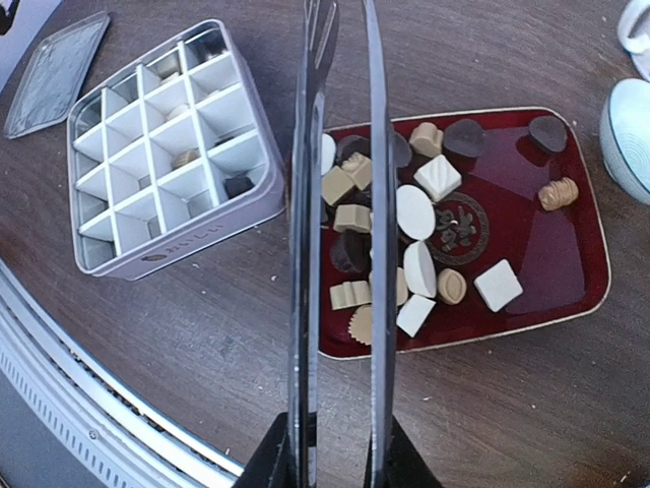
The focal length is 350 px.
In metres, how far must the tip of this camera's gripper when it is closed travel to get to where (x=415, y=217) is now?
0.169

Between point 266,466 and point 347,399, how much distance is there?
18.7 cm

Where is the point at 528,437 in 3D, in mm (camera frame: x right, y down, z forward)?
(156, 154, 209)

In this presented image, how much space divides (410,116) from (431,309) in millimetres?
155

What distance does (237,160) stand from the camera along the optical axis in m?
0.247

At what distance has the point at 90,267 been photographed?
0.239 meters

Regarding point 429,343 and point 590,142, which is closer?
point 429,343

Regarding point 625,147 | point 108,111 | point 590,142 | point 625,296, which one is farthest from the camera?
point 108,111

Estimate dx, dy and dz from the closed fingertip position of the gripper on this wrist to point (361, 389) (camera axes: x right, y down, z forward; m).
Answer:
(0.021, 0.054, 0.144)

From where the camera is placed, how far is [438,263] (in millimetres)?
241

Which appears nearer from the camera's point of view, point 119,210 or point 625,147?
point 625,147

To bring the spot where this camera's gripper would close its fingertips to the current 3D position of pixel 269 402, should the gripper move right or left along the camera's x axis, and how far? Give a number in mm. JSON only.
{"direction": "left", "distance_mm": 48}

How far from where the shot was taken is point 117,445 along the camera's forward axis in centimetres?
25.0

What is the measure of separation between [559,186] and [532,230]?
0.041m

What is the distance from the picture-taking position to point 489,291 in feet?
0.711

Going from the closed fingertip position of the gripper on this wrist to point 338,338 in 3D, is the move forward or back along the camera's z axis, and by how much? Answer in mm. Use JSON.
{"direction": "forward", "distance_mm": 148}

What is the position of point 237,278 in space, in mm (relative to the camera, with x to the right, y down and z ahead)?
(-73, 29, 265)

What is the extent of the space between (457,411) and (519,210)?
6.27 inches

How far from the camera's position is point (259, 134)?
220 mm

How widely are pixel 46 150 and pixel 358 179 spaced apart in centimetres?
40.7

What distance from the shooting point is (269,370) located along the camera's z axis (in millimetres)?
248

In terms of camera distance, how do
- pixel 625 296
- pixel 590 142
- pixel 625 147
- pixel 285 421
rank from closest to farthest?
pixel 285 421, pixel 625 147, pixel 625 296, pixel 590 142

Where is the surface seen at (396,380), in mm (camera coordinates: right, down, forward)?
(48, 101, 234)

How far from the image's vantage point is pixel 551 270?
22.8cm

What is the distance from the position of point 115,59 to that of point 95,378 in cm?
37.7

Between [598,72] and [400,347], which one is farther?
[598,72]

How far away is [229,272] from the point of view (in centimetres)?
26.6
